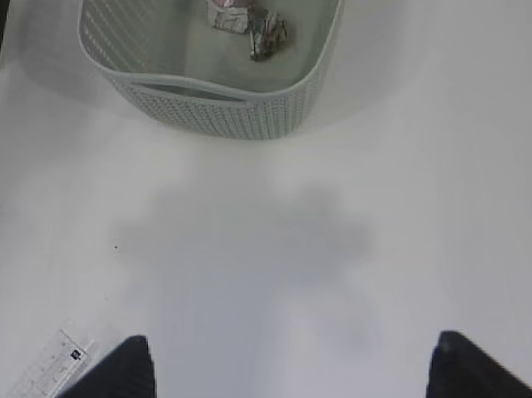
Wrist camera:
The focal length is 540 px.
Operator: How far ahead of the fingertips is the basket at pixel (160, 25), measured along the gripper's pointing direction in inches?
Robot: 13.8 in.
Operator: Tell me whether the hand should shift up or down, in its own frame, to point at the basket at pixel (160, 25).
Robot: Up.
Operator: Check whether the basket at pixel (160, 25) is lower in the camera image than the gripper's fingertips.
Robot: No.
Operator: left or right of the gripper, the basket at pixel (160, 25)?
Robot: Left.
